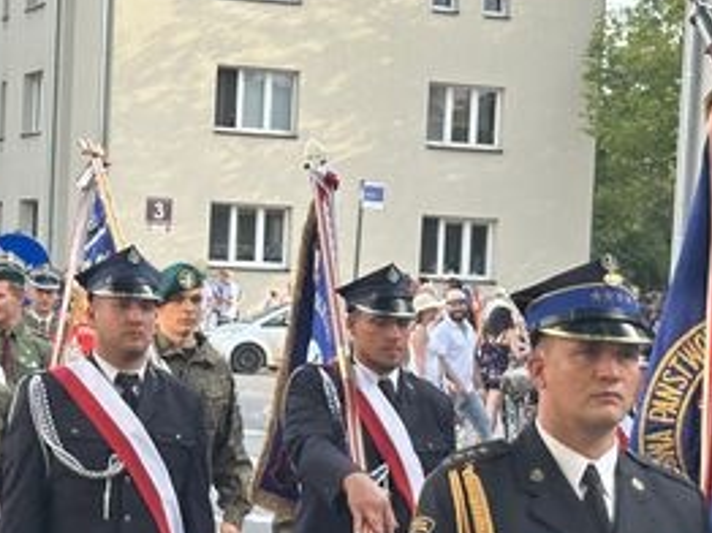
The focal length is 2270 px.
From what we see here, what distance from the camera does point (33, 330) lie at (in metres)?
13.5

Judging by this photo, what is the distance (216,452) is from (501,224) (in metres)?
42.1

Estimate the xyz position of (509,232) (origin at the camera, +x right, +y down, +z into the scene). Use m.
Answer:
(3.42, -0.75, 50.62)

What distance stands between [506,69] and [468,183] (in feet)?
9.02

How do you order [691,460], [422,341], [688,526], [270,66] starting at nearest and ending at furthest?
[688,526]
[691,460]
[422,341]
[270,66]

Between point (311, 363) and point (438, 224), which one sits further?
point (438, 224)

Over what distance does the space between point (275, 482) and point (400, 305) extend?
105 centimetres

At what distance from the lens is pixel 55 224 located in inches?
1906

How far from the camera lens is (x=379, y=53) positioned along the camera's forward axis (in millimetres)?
49642

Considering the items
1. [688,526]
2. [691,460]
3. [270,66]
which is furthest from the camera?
[270,66]

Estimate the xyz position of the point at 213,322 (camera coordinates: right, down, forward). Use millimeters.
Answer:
(-2672, 1044, 42460)

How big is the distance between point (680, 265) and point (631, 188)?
52469 millimetres

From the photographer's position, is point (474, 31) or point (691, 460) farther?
point (474, 31)

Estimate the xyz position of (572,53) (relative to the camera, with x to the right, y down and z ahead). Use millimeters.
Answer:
(4894, -4821, 51672)

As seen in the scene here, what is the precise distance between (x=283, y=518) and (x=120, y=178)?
127ft

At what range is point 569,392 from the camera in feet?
14.6

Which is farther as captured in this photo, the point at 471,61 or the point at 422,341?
the point at 471,61

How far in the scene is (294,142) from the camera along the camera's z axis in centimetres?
4875

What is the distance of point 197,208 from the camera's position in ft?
156

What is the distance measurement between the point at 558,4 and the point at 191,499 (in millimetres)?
45708

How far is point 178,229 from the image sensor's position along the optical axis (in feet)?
155

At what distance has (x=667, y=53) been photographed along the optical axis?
52262 millimetres

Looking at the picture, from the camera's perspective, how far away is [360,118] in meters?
49.5
